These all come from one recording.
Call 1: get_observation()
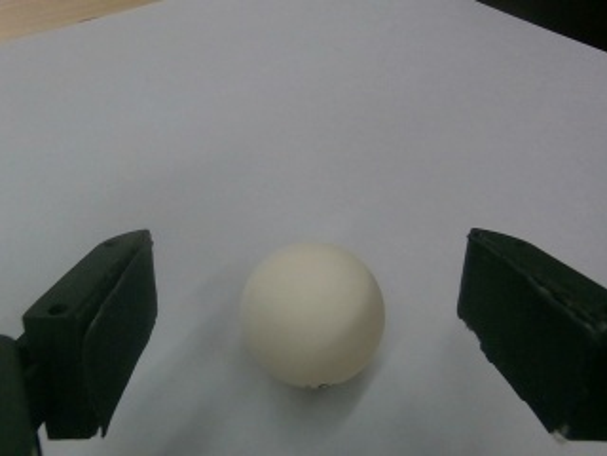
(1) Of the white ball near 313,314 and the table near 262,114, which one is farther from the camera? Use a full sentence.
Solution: Of the table near 262,114 and the white ball near 313,314, the one farther from the camera is the table.
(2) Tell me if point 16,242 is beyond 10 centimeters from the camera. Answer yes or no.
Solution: Yes.
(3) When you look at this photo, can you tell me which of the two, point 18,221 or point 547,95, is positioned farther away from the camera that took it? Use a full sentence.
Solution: In terms of distance to the camera, between point 18,221 and point 547,95 the larger belongs to point 547,95.
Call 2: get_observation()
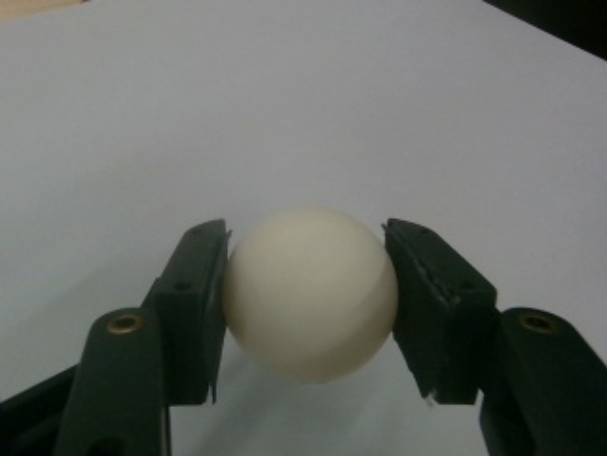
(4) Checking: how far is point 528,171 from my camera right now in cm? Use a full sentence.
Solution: Measured from the camera, point 528,171 is 22.9 centimeters away.
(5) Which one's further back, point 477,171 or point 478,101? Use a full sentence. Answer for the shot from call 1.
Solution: In terms of distance to the camera, between point 477,171 and point 478,101 the larger belongs to point 478,101.
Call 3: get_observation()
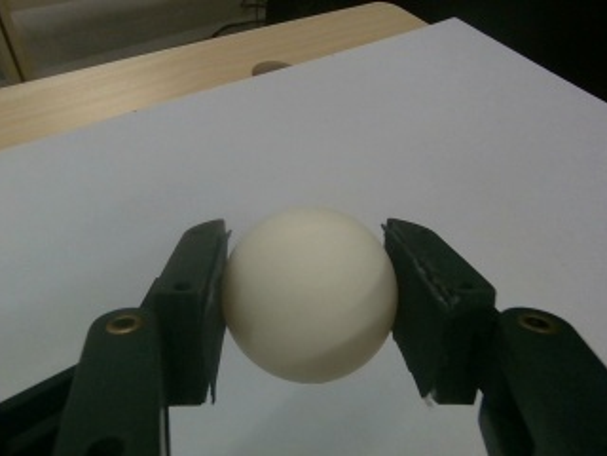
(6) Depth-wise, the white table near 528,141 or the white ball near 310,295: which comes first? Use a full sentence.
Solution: Comparing the white table near 528,141 with the white ball near 310,295, the nearer to the camera is the white ball.
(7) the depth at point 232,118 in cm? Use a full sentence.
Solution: From the viewpoint of this photo, point 232,118 is 30.9 centimeters away.
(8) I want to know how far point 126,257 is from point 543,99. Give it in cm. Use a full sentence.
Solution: Taking depth into account, point 126,257 and point 543,99 are 40.3 centimeters apart.
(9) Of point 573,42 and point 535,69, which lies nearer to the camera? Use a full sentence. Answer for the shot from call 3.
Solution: Weighing point 573,42 against point 535,69 for camera distance, the nearer is point 535,69.
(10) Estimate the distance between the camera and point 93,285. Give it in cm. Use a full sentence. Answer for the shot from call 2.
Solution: The camera sees point 93,285 at a depth of 13.6 centimeters.
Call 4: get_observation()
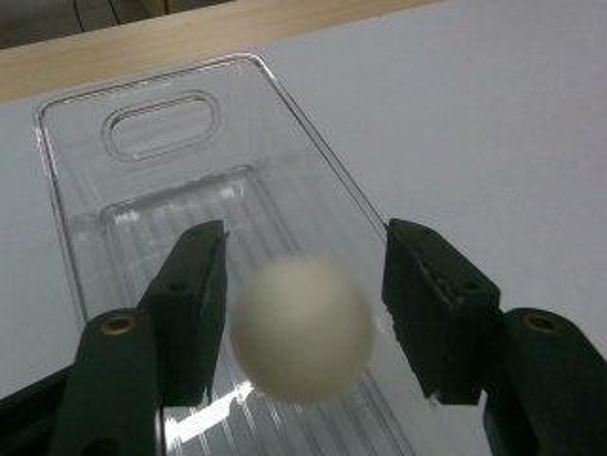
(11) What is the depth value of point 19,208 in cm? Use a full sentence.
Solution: By my estimate, point 19,208 is 21.3 centimeters from the camera.
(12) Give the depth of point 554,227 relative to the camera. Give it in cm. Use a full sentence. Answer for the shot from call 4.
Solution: The camera sees point 554,227 at a depth of 24.7 centimeters.
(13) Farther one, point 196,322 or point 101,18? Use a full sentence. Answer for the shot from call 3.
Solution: Of point 196,322 and point 101,18, the one with the larger depth is point 101,18.
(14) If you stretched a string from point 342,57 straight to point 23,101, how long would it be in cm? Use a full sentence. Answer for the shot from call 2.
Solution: Point 23,101 lies at a distance from point 342,57 of about 17.9 centimeters.
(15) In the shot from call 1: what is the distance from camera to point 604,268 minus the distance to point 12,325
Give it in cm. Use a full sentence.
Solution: Compared with point 12,325, point 604,268 is farther from the lens by 5.9 centimeters.
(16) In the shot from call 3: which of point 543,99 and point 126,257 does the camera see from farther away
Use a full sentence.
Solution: Between point 126,257 and point 543,99, the one that lies farther from the camera is point 543,99.
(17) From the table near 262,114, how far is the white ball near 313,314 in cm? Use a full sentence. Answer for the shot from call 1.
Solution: In the real scene, the table near 262,114 and the white ball near 313,314 are separated by 13.3 centimeters, point to point.
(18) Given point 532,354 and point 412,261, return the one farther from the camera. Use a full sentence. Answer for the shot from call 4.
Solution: Ranking point 532,354 and point 412,261 by depth, the farther comes out as point 412,261.
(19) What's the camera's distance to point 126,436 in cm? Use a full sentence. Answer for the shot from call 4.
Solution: From the lens, point 126,436 is about 4.7 centimeters away.
